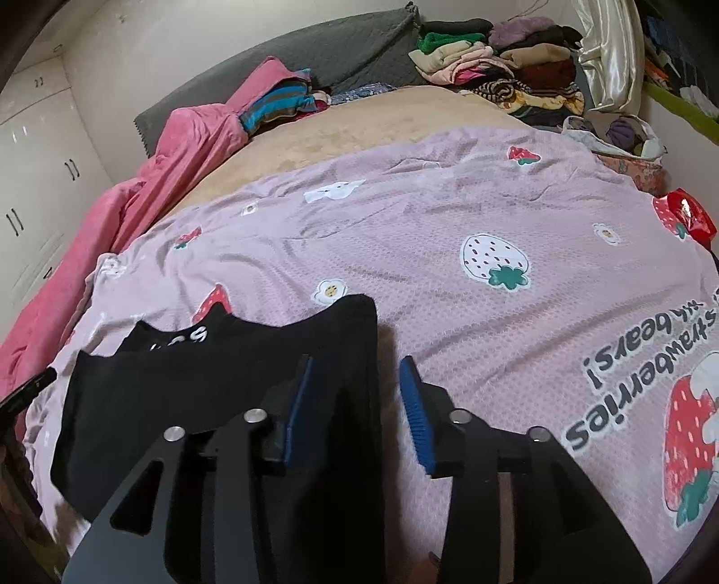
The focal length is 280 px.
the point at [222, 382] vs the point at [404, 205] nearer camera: the point at [222, 382]
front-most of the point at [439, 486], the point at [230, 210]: the point at [439, 486]
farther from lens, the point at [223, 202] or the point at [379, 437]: the point at [223, 202]
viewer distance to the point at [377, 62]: 125 cm
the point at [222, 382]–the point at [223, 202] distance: 43 cm
